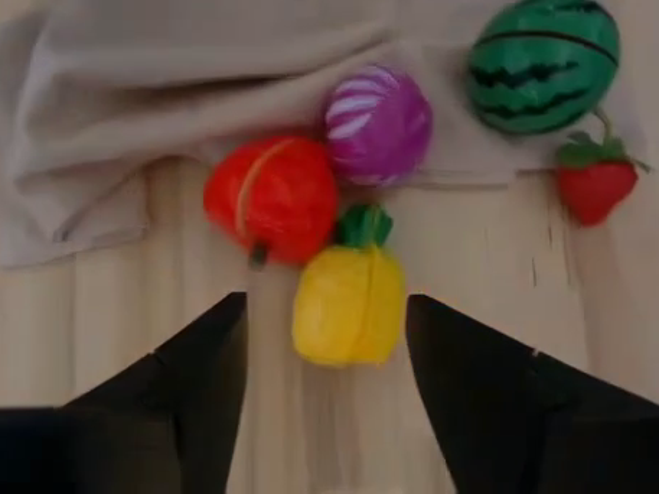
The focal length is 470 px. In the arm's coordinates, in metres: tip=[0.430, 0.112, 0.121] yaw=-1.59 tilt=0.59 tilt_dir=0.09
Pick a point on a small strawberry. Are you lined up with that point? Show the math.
Small strawberry: pixel (596, 184)
Going straight down, the gripper lands at: (329, 333)
Error right in the picture ≈ 0.121 m
Error up in the picture ≈ 0.064 m
Picture right, in the arm's axes = (cos(yaw), sin(yaw)) = (cos(-1.59), sin(-1.59)) = (-0.019, -1.000)
Picture up, in the arm's axes = (-sin(yaw), cos(yaw)) = (1.000, -0.019)
Move = error right × picture right + error up × picture up = 0.121 × (-0.019, -1.000) + 0.064 × (1.000, -0.019) = (0.062, -0.122) m
Target = tip + move = (0.430, 0.112) + (0.062, -0.122) = (0.492, -0.010) m
Length of the move = √(0.062² + (-0.122)²) = 0.137 m
Lined up (within 0.02 m)? 0.137 ≥ 0.02, so no
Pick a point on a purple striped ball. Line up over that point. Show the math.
Purple striped ball: pixel (378, 122)
Going straight down, the gripper lands at: (329, 333)
Error right in the picture ≈ 0.022 m
Error up in the picture ≈ 0.085 m
Picture right, in the arm's axes = (cos(yaw), sin(yaw)) = (cos(-1.59), sin(-1.59)) = (-0.019, -1.000)
Picture up, in the arm's axes = (-sin(yaw), cos(yaw)) = (1.000, -0.019)
Move = error right × picture right + error up × picture up = 0.022 × (-0.019, -1.000) + 0.085 × (1.000, -0.019) = (0.085, -0.024) m
Target = tip + move = (0.430, 0.112) + (0.085, -0.024) = (0.515, 0.088) m
Length of the move = √(0.085² + (-0.024)²) = 0.088 m
Lined up before moving (within 0.02 m)? 0.088 ≥ 0.02, so no
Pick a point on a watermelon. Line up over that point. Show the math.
Watermelon: pixel (540, 61)
Going straight down, the gripper lands at: (329, 333)
Error right in the picture ≈ 0.086 m
Error up in the picture ≈ 0.105 m
Picture right, in the arm's axes = (cos(yaw), sin(yaw)) = (cos(-1.59), sin(-1.59)) = (-0.019, -1.000)
Picture up, in the arm's axes = (-sin(yaw), cos(yaw)) = (1.000, -0.019)
Move = error right × picture right + error up × picture up = 0.086 × (-0.019, -1.000) + 0.105 × (1.000, -0.019) = (0.103, -0.088) m
Target = tip + move = (0.430, 0.112) + (0.103, -0.088) = (0.533, 0.024) m
Length of the move = √(0.103² + (-0.088)²) = 0.135 m
Lined up before moving (within 0.02 m)? 0.135 ≥ 0.02, so no
